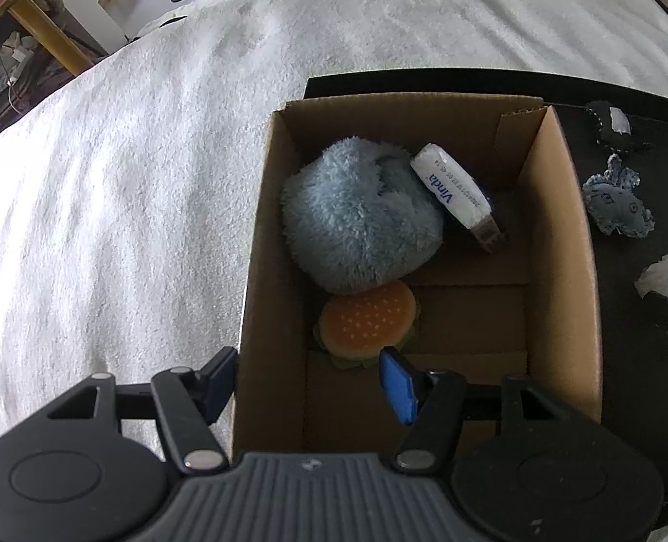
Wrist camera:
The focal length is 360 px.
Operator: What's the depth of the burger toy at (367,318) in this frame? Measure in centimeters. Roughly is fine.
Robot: Roughly 19cm from the viewpoint.
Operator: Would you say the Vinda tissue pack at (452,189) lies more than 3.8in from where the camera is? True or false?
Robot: True
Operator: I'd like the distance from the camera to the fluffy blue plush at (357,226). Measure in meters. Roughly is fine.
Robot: Approximately 0.15m.
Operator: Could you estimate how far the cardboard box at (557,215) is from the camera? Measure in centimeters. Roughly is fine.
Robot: 15cm.
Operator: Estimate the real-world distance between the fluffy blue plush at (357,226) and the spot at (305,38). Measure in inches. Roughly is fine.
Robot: Straight line: 12in.
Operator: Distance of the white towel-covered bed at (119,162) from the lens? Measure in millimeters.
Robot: It's 347mm away.
